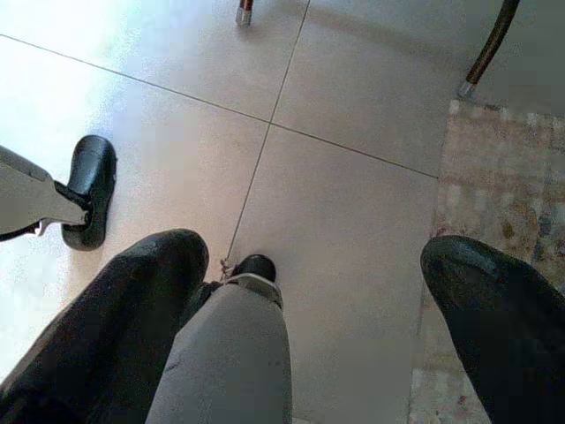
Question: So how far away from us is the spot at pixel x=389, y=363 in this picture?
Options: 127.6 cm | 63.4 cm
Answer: 63.4 cm

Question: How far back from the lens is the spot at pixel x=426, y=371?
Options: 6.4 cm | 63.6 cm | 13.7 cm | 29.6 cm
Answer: 63.6 cm

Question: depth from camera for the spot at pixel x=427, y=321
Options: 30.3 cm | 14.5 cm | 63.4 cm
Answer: 63.4 cm

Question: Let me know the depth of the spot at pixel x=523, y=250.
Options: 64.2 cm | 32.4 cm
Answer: 64.2 cm

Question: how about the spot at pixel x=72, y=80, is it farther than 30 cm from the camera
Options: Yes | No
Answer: Yes

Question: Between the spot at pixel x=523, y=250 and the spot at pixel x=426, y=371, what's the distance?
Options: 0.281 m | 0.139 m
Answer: 0.281 m

